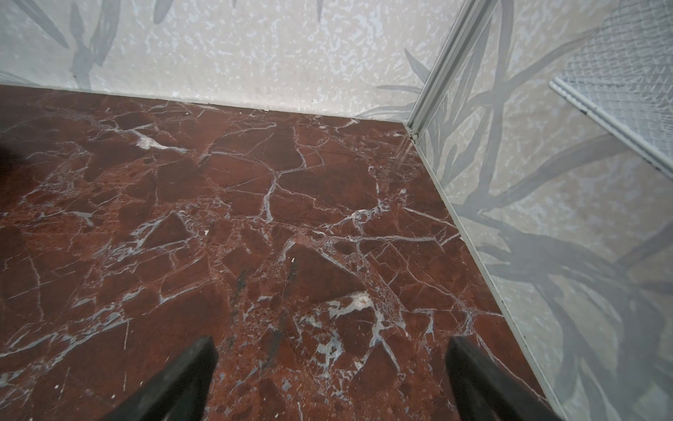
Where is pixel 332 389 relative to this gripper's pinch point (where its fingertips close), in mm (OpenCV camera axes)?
(5, 97, 115)

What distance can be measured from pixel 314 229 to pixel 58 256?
252mm

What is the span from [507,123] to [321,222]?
12.00 inches

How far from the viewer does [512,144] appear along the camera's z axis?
340 mm

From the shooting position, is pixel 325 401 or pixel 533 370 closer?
pixel 325 401

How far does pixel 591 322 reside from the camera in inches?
10.18

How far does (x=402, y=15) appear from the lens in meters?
0.385

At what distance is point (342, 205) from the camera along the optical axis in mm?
333

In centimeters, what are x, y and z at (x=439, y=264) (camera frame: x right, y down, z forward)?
(14.5, 6.4, 30.8)

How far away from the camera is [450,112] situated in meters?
0.449

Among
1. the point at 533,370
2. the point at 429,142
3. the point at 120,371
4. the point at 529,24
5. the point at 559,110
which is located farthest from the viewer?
the point at 429,142

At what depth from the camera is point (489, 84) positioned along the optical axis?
14.74 inches

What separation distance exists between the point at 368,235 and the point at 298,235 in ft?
0.303

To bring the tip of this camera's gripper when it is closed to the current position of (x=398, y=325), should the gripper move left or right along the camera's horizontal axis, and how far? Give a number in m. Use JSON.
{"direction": "right", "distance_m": 0.077}

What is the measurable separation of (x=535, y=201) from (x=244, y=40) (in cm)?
47.6

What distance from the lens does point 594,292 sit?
0.843 feet

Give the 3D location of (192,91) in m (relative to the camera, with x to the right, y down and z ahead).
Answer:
(-0.239, -0.201, 0.419)

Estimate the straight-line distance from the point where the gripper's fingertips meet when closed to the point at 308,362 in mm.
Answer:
147

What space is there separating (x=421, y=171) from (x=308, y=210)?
0.221 meters

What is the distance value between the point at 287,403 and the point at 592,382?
1.077 feet

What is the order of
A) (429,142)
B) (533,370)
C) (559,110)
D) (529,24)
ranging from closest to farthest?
(533,370), (559,110), (529,24), (429,142)

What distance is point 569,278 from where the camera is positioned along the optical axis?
278 millimetres

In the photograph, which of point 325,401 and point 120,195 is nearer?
point 325,401

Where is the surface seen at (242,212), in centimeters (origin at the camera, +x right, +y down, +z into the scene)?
(-10.6, 0.1, 29.4)

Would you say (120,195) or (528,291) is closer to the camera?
(120,195)

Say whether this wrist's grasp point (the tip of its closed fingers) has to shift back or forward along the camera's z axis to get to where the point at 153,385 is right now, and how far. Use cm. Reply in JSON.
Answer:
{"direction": "back", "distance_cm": 2.5}

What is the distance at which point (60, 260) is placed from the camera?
22.4cm
